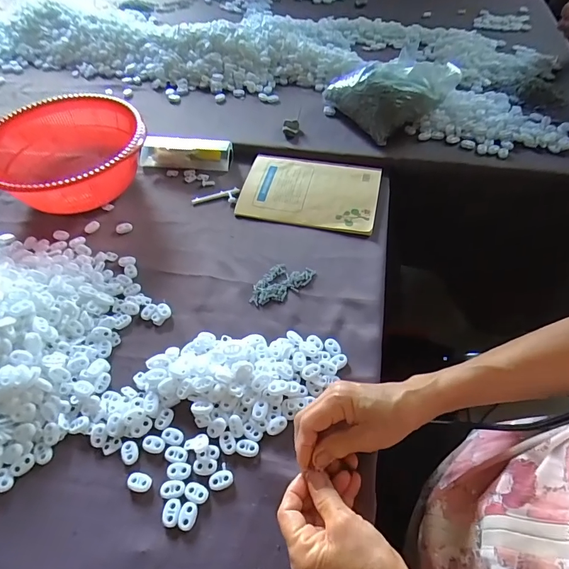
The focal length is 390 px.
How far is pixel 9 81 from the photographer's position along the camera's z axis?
89.2 centimetres

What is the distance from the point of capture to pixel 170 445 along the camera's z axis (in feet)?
1.272

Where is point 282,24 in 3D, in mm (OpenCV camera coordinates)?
(-5, -587, 895)

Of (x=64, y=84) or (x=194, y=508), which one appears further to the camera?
(x=64, y=84)

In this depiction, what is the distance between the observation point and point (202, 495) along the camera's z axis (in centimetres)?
35.8

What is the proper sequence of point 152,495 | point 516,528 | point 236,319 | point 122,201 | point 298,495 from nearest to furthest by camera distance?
point 516,528 < point 298,495 < point 152,495 < point 236,319 < point 122,201

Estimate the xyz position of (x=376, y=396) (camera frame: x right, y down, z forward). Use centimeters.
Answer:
(8.1, 9.8, 33.6)

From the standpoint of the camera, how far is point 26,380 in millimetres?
401

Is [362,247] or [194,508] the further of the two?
[362,247]

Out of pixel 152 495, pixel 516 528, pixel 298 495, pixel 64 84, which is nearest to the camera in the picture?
pixel 516 528

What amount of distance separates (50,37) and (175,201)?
0.694m

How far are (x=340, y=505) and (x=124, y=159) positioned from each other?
515mm

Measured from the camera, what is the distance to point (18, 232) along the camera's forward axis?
0.609 meters

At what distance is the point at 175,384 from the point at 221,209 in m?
0.299

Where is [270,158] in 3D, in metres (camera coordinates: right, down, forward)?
(-0.023, -0.215, 0.671)

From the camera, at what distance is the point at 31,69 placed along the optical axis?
0.922 metres

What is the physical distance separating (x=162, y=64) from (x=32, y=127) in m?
0.308

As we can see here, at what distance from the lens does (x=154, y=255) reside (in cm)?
55.4

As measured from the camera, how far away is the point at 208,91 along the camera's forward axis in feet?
2.729

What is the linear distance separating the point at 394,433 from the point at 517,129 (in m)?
0.621

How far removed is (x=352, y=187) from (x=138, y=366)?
40.8 cm

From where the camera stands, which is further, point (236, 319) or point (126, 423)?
point (236, 319)

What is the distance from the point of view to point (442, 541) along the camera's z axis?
0.324 meters
